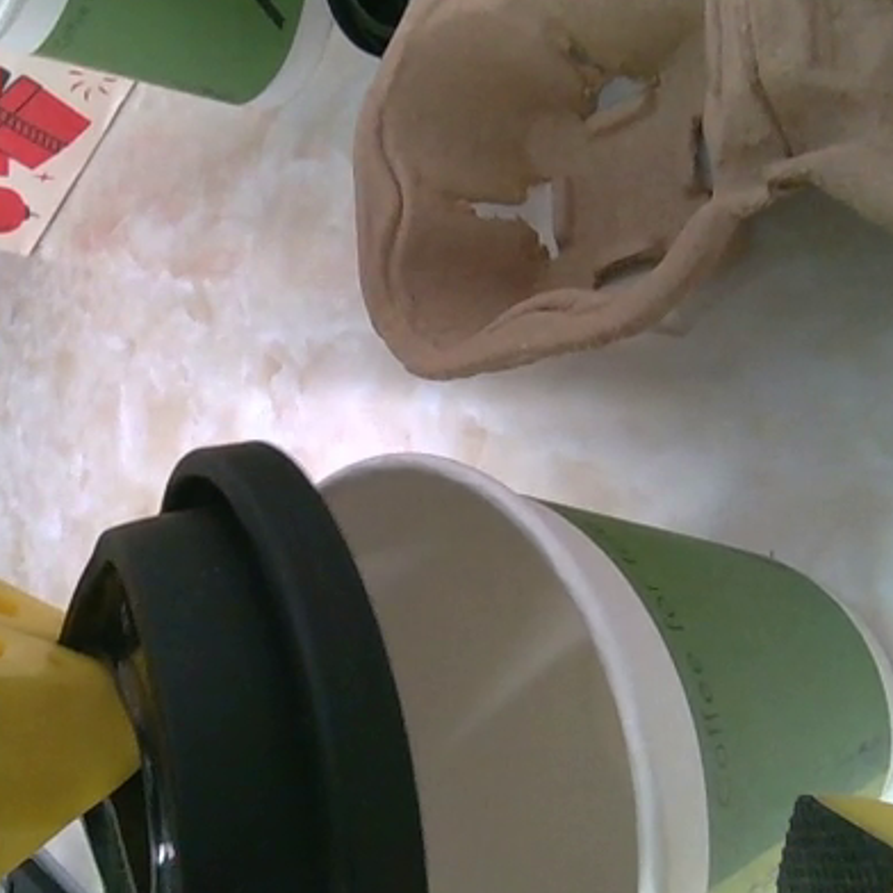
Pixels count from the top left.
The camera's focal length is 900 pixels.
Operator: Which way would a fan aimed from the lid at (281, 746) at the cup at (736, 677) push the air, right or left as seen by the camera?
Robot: right
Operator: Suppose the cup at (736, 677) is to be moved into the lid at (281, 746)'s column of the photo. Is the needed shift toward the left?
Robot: yes
